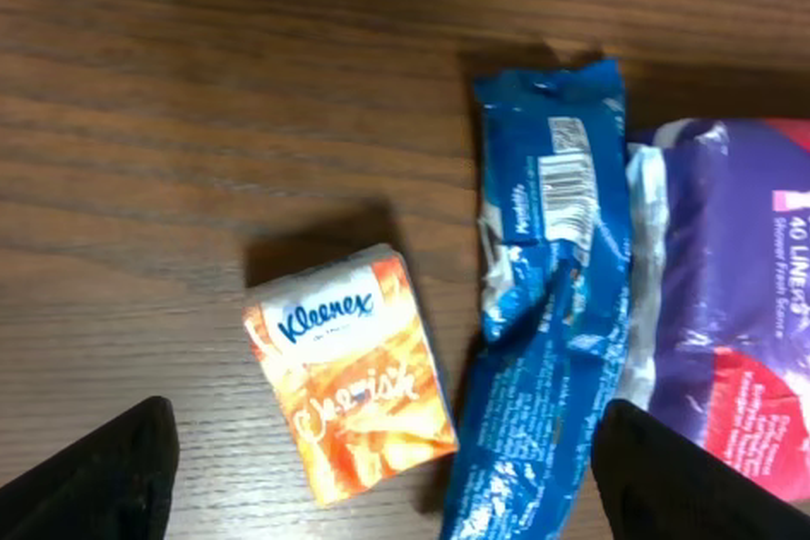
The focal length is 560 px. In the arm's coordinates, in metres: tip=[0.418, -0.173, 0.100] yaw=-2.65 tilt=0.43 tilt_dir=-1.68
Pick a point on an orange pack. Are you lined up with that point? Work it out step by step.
Orange pack: at (334, 326)
Where the gripper would land: (316, 316)
Error right in the picture ~ 0.006 m
Error up in the picture ~ -0.003 m
Picture right, in the arm's axes = (cos(yaw), sin(yaw)) = (cos(-2.65), sin(-2.65)) = (-0.882, -0.472)
Picture up, in the arm's axes = (-sin(yaw), cos(yaw)) = (0.472, -0.882)
Move = error right * picture right + error up * picture up = 0.006 * (-0.882, -0.472) + (-0.003) * (0.472, -0.882) = (-0.007, 0.000) m
New position = tip + move = (0.418, -0.173) + (-0.007, 0.000) = (0.411, -0.173) m
Length of the move = sqrt((-0.007)**2 + 0.000**2) = 0.007 m
Lined up (within 0.02 m)? 0.007 < 0.02, so yes
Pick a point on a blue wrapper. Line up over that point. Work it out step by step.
Blue wrapper: at (555, 199)
Where the gripper would land: (316, 316)
Error right in the picture ~ 0.077 m
Error up in the picture ~ 0.036 m
Picture right, in the arm's axes = (cos(yaw), sin(yaw)) = (cos(-2.65), sin(-2.65)) = (-0.882, -0.472)
Picture up, in the arm's axes = (-sin(yaw), cos(yaw)) = (0.472, -0.882)
Move = error right * picture right + error up * picture up = 0.077 * (-0.882, -0.472) + 0.036 * (0.472, -0.882) = (-0.051, -0.068) m
New position = tip + move = (0.418, -0.173) + (-0.051, -0.068) = (0.367, -0.241) m
Length of the move = sqrt((-0.051)**2 + (-0.068)**2) = 0.085 m
Lined up already (within 0.02 m)? 0.085 >= 0.02, so no
